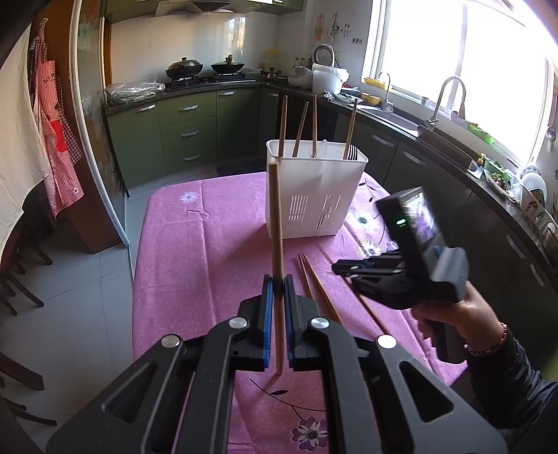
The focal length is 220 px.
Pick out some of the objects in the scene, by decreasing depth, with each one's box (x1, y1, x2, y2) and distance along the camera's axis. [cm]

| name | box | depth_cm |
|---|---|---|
| black wok | [211, 61, 244, 74] | 143.7 |
| gas stove | [165, 73, 256, 91] | 136.1 |
| black wok | [166, 57, 203, 79] | 122.9 |
| yellow bowl | [364, 78, 387, 90] | 117.9 |
| yellow bowl | [361, 93, 381, 106] | 115.6 |
| metal sink | [357, 105, 417, 135] | 106.8 |
| clear plastic bag | [105, 82, 165, 104] | 99.0 |
| white plastic basket | [266, 140, 368, 238] | 31.2 |

